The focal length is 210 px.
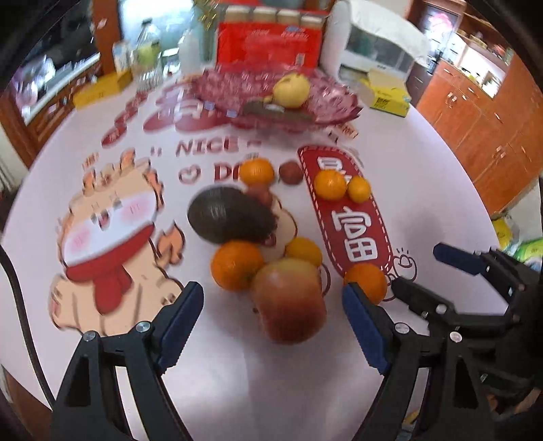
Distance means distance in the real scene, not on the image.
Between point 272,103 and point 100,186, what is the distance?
324 millimetres

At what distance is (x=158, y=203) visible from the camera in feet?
0.726

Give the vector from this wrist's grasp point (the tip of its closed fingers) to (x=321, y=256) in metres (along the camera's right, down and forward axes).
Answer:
(0.050, -0.009, 0.065)

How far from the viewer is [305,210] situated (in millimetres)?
239

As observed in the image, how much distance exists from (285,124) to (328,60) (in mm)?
459

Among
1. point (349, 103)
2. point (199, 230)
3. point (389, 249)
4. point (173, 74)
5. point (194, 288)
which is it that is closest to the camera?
point (194, 288)

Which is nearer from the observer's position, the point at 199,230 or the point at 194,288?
the point at 194,288

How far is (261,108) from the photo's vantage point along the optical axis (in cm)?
27.3

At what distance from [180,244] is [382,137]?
16.22 inches

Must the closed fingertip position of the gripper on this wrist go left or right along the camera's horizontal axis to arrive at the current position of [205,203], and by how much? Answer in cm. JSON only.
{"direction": "left", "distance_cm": 5.5}

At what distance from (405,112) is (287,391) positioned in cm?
64.5

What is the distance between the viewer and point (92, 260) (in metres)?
0.176

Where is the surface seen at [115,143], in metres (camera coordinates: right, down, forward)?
(-0.270, -0.152, 0.266)

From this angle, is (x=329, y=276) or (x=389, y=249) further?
(x=389, y=249)

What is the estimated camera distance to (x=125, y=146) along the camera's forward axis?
26.4 centimetres

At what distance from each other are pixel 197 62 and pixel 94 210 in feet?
1.623

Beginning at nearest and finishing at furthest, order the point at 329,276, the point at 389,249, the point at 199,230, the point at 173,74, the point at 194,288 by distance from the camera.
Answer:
the point at 194,288
the point at 199,230
the point at 329,276
the point at 389,249
the point at 173,74

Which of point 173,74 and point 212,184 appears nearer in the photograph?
point 212,184

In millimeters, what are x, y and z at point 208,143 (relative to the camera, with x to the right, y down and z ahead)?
(-90, -126, 277)

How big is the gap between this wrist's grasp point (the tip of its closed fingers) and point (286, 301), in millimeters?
17

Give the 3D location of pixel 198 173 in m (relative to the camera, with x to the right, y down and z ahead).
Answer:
(-0.092, -0.072, 0.248)

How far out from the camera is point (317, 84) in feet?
1.096

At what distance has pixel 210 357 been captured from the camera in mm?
156

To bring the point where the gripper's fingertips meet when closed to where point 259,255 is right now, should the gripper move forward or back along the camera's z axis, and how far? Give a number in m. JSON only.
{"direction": "forward", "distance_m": 0.042}

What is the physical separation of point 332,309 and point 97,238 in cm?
27.9

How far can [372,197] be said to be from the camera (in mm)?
265

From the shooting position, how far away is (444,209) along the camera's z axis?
0.932ft
